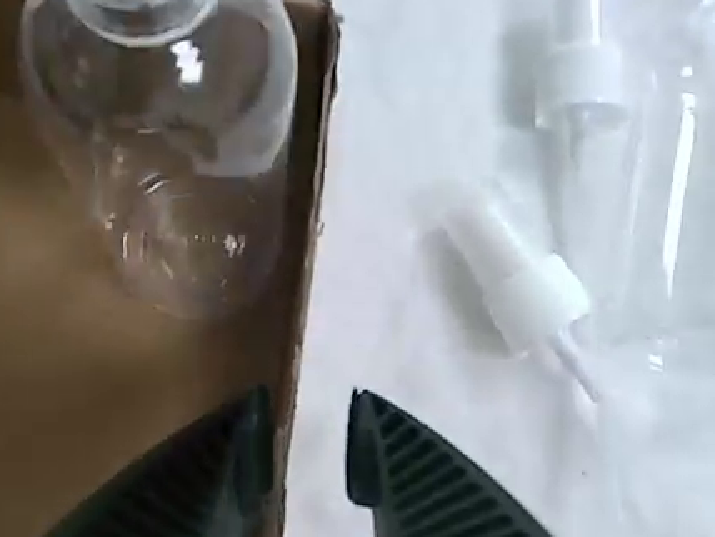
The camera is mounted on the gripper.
sensor-to-pixel <429, 209> distance:
20.5 centimetres
pixel <569, 426> to pixel <429, 209> straight line:
6.7 centimetres
pixel <569, 426> camera distance:
19.0 centimetres
more distant: pixel <425, 519> or pixel <539, 155>:
Pixel <539, 155>
